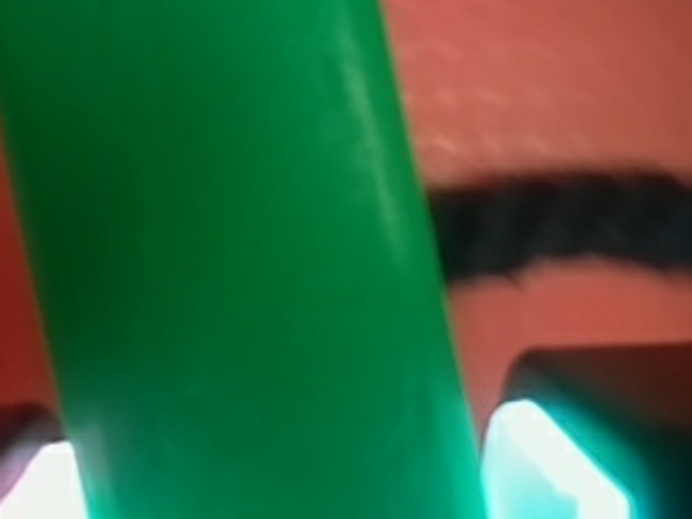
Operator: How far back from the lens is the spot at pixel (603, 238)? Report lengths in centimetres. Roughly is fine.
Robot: 13 cm
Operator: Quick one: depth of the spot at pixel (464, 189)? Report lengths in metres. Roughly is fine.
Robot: 0.12 m
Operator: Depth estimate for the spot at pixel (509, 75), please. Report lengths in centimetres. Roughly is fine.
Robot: 12 cm
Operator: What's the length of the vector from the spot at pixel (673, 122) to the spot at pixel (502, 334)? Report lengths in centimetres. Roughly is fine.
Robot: 5 cm
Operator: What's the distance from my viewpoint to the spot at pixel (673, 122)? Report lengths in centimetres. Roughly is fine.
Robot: 13 cm
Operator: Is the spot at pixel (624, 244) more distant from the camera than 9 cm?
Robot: yes
